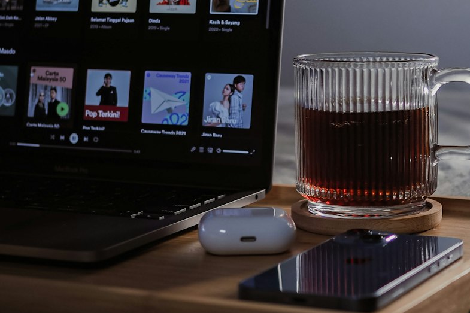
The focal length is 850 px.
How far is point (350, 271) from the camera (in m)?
0.533
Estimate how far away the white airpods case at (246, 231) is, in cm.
63.0
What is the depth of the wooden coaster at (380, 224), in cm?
70.0
